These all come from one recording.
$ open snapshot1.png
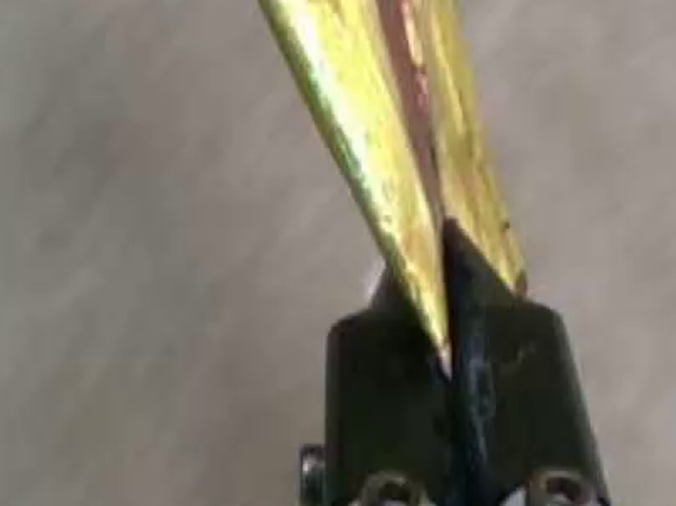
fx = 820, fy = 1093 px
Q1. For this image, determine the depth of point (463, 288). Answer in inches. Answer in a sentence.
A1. The camera is 4.9in from point (463, 288).

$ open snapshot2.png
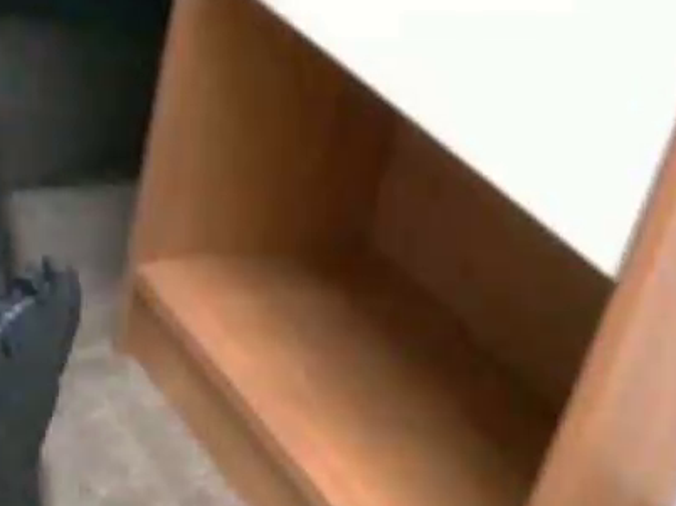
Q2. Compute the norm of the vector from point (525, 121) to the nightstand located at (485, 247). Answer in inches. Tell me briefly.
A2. Roughly 14.9in in a straight line.

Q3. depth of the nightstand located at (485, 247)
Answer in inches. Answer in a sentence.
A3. Its depth is about 31.6in.

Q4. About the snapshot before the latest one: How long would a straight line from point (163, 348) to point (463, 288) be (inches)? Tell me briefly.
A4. ~4.7in

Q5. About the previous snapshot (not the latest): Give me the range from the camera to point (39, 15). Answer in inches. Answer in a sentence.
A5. I'd estimate 9.7in.

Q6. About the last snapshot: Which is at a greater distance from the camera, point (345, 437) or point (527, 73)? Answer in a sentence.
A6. Point (345, 437) sits farther back.

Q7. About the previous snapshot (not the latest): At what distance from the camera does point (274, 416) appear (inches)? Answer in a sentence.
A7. That's 9.2in.

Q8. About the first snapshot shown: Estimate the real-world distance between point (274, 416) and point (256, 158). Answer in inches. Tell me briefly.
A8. 2.7in

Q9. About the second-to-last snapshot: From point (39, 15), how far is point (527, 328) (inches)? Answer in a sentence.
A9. My estimate is 7.1in.

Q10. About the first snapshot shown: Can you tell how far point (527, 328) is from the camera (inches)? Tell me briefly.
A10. 4.7in.

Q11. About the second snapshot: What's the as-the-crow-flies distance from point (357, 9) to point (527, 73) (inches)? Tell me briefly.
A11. Looks like 4.7in.

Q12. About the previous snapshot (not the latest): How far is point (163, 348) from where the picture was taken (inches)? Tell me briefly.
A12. Somewhere near 8.8in.

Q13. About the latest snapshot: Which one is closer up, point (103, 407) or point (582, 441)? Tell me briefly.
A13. Should be point (582, 441).

